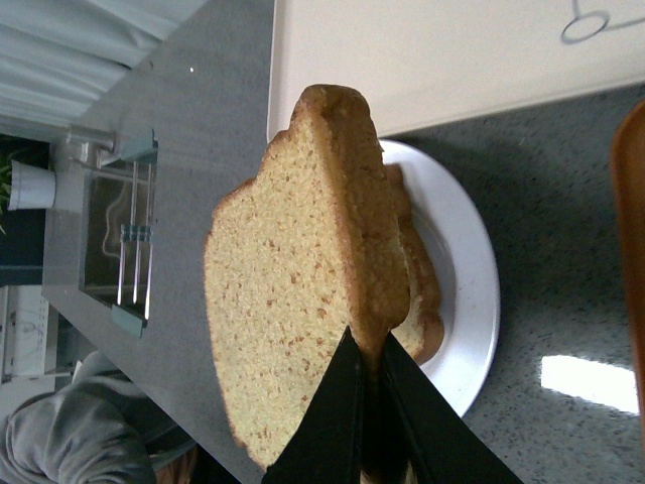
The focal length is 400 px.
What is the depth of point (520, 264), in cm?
23.6
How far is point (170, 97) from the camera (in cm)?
66.5
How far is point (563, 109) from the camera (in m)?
0.220
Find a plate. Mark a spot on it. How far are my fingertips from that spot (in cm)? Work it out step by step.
Where the fingertips would meet: at (354, 337), depth ≈ 10.0 cm
Plate: at (446, 219), depth ≈ 24.1 cm
Ahead = object depth - fingertip depth = 24.1 - 10.0 = 14.1 cm
Right of the fingertips ≈ 6.7 cm
Down from the fingertips ≈ -3.9 cm
Total distance = sqrt(ahead^2 + right^2 + down^2) = sqrt(14.1^2 + 6.7^2 + (-3.9)^2) = 16.1 cm
